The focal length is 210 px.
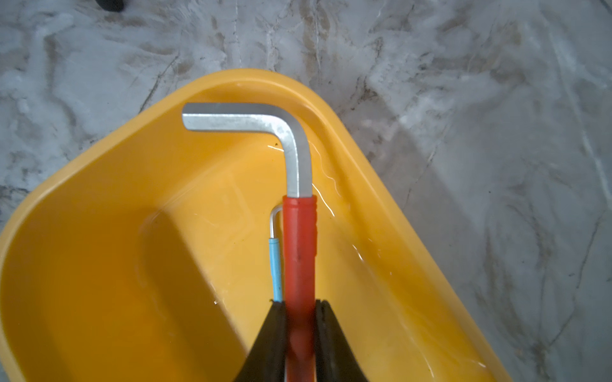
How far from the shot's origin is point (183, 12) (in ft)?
0.539

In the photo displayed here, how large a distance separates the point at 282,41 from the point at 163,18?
93 mm

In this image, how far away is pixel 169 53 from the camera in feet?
0.532

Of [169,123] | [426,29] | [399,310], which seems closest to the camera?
[169,123]

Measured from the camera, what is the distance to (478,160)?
157mm

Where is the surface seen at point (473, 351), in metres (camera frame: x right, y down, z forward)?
(0.078, 0.068, 0.097)

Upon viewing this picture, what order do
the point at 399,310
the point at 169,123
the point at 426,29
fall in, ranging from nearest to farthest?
the point at 169,123
the point at 399,310
the point at 426,29

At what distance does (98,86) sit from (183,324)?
0.173 metres

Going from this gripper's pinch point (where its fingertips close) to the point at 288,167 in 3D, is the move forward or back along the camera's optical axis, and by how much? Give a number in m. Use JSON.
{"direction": "back", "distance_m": 0.017}

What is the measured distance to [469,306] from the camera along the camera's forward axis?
0.150 meters

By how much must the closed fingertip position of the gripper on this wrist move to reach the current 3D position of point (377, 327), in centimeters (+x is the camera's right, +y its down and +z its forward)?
(5.1, 3.6, 4.9)

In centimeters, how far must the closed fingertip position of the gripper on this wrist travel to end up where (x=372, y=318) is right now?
7.5

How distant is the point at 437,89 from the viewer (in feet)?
0.528

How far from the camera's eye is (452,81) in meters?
0.161

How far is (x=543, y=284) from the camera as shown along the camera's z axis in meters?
0.151

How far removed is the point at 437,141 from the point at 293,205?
0.138m

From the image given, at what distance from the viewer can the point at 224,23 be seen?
0.164m

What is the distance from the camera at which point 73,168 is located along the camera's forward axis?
8.5 centimetres

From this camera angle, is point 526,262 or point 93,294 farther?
point 526,262

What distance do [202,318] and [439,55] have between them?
24.5 cm

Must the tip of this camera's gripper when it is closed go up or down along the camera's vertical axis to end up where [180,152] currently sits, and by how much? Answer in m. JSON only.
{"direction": "up", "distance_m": 0.069}

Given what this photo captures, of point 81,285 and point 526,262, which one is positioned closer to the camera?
point 81,285

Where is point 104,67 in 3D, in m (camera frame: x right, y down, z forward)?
(-0.148, -0.085, 0.161)

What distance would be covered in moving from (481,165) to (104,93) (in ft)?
0.930

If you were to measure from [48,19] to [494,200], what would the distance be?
1.171ft

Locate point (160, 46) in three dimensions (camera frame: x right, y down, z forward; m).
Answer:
(-0.107, -0.101, 0.163)
